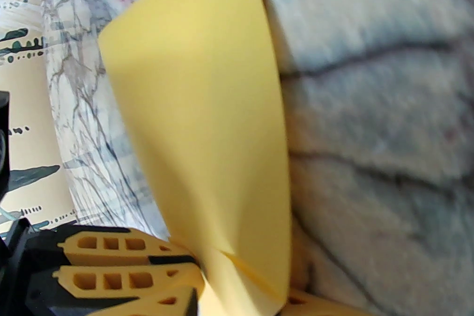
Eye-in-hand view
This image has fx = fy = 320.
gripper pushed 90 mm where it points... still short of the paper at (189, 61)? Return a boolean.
false

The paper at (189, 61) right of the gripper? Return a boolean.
false

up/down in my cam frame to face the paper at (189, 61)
up

